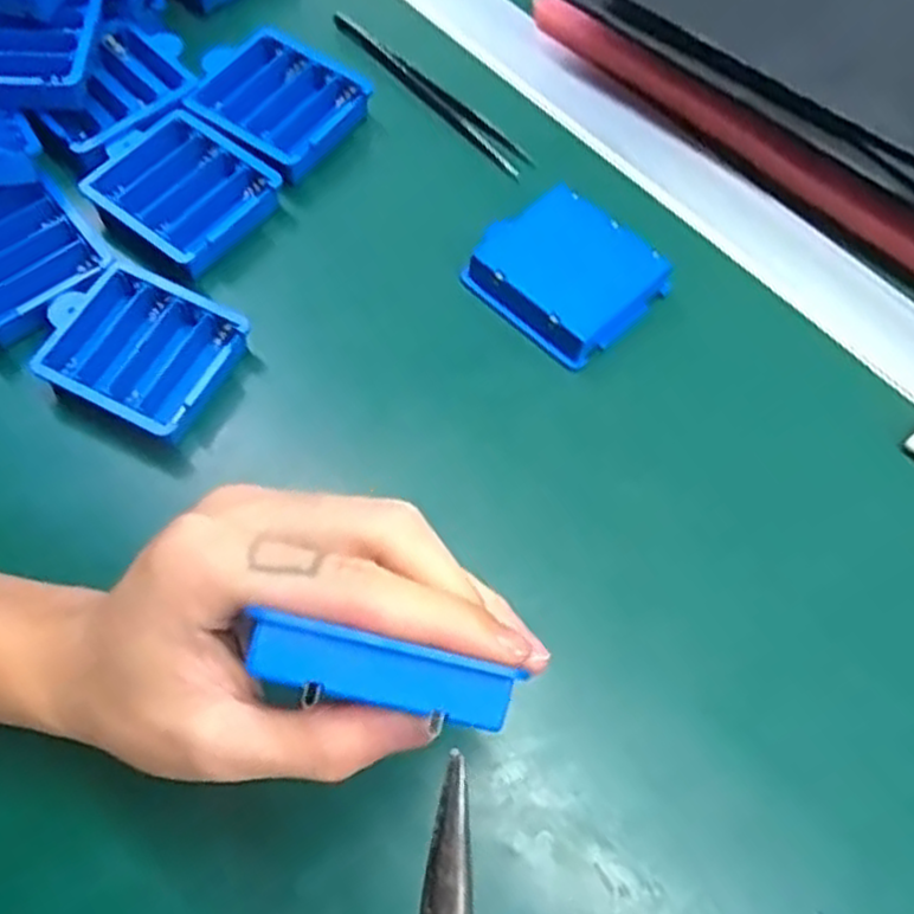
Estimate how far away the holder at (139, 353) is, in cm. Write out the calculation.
Edges: (72, 314), (219, 387)
Real span ≈ 6.8 cm
Apparent span = √((219 − 72)² + (387 − 314)²) = 164 px
Focal length ≈ 860 px
Depth = focal length × real span / apparent span = 860 × 6.8 / 164 = 35.7 cm
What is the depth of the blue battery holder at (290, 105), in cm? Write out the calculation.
Edges: (231, 58), (342, 140)
Real span ≈ 6.7 cm
Apparent span = √((342 − 231)² + (140 − 58)²) = 138 px
Depth = focal length × real span / apparent span = 860 × 6.7 / 138 = 41.8 cm
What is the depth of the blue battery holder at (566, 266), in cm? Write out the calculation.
Edges: (492, 223), (627, 330)
Real span ≈ 7.5 cm
Apparent span = √((627 − 492)² + (330 − 223)²) = 172 px
Depth = focal length × real span / apparent span = 860 × 7.5 / 172 = 37.5 cm
